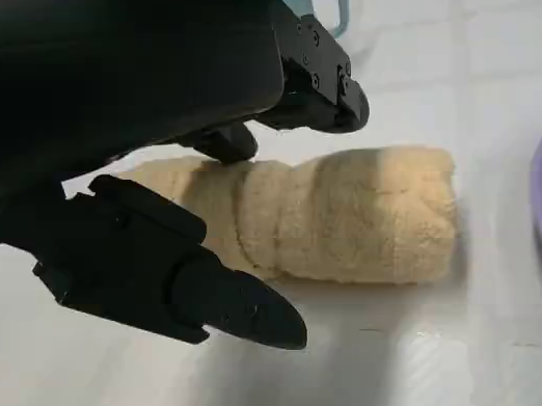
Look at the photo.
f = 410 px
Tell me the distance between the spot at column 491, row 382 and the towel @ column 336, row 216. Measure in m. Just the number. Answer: 0.087
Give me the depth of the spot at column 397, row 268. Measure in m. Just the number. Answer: 0.166
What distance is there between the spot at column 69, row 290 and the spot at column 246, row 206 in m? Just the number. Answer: 0.107
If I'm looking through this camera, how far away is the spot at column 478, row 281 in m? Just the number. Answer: 0.178
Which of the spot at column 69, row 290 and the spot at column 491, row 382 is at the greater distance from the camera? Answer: spot at column 491, row 382
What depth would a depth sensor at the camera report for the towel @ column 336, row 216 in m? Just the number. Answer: 0.169
